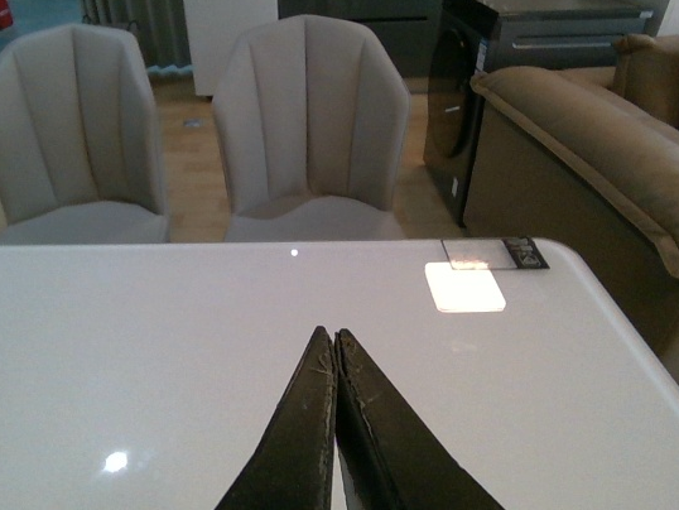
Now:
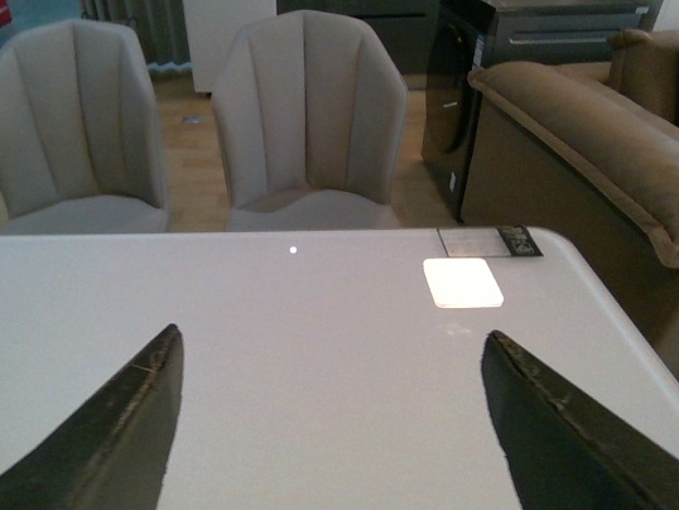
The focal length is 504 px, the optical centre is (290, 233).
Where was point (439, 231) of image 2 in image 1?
[443, 242]
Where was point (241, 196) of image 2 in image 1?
[242, 202]
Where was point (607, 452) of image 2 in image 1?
on the gripper
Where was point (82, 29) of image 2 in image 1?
[82, 34]
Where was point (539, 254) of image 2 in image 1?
[545, 266]
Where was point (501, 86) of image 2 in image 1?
[504, 91]
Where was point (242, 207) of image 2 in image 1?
[243, 214]
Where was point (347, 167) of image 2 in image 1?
[349, 173]
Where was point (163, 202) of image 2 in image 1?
[163, 208]
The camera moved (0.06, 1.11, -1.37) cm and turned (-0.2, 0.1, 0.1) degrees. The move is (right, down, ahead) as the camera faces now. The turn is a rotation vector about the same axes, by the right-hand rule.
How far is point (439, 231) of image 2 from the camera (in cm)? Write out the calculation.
Same point in image 1: (443, 242)
Lens distortion: small
Corrected for the turn = (443, 242) rotated by (0.2, -0.1, -0.1) degrees = (442, 240)
Disparity in y = 240 - 231 = 9 px, too small to triangulate
Estimated depth ≈ 77.1 cm
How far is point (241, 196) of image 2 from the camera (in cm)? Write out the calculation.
Same point in image 1: (242, 202)
Lens distortion: small
Corrected for the turn = (242, 202) rotated by (0.2, -0.1, -0.1) degrees = (241, 200)
Disparity in y = 200 - 196 = 4 px, too small to triangulate
Estimated depth ≈ 129.9 cm
